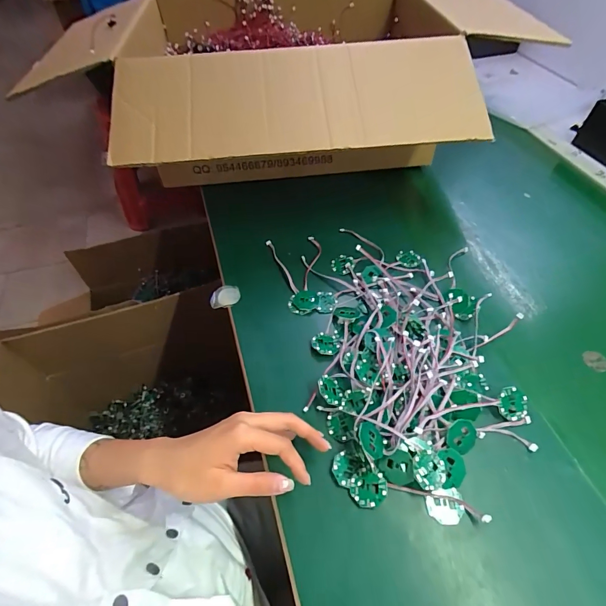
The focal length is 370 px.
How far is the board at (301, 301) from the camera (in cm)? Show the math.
Endpoints: (288, 302), (318, 302)
Actual size: about 4.0 cm
Apparent size = 318 - 288 = 30 px
Distance = focal length * actual size / apparent size = 370 * 4.0 / 30 = 49.3 cm
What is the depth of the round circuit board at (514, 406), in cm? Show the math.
Endpoints: (512, 386), (512, 421)
Actual size: about 3.7 cm
Apparent size = 421 - 386 = 35 px
Distance = focal length * actual size / apparent size = 370 * 3.7 / 35 = 39.1 cm
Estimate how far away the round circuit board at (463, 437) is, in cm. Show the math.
Endpoints: (461, 419), (461, 455)
Actual size: about 3.6 cm
Apparent size = 455 - 419 = 36 px
Distance = focal length * actual size / apparent size = 370 * 3.6 / 36 = 37.0 cm
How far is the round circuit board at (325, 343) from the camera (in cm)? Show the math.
Endpoints: (310, 344), (340, 344)
Actual size: about 3.6 cm
Apparent size = 340 - 310 = 30 px
Distance = focal length * actual size / apparent size = 370 * 3.6 / 30 = 44.4 cm
